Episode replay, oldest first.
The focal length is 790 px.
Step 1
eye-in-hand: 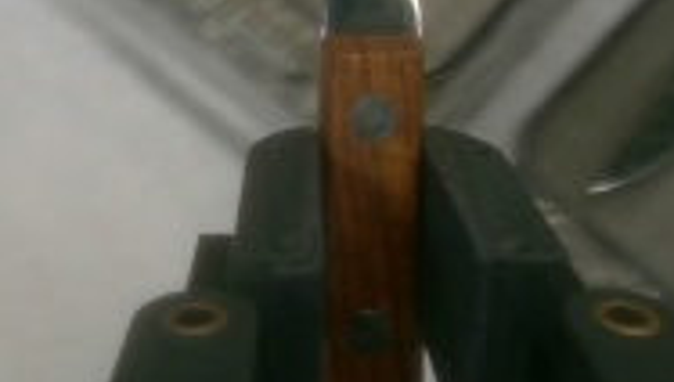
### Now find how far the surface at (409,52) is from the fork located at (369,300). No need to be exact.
approximately 29 mm

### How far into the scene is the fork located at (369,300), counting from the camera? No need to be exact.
approximately 90 mm

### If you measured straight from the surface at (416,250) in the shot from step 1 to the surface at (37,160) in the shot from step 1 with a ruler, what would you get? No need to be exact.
approximately 188 mm

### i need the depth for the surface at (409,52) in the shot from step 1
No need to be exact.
approximately 90 mm

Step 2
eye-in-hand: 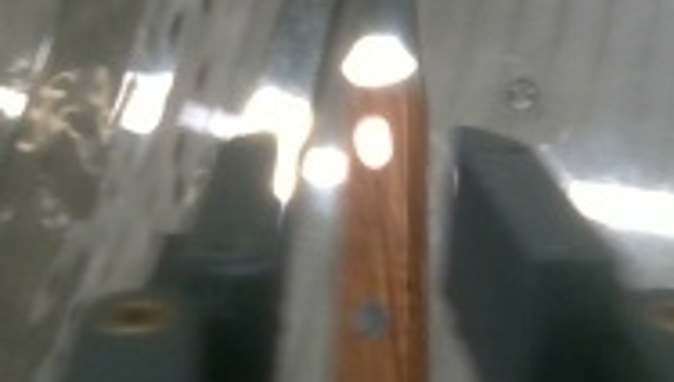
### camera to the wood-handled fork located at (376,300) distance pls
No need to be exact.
approximately 87 mm

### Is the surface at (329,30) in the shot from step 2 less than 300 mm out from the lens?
yes

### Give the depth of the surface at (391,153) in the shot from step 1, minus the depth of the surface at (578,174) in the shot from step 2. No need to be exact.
-95 mm

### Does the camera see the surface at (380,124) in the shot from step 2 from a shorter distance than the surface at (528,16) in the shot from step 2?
yes

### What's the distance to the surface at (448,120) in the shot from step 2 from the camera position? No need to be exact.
approximately 193 mm

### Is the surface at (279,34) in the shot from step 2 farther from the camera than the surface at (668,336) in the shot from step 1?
yes

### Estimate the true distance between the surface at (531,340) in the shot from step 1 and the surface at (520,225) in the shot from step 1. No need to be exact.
approximately 11 mm

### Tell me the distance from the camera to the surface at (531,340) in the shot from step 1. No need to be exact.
approximately 73 mm

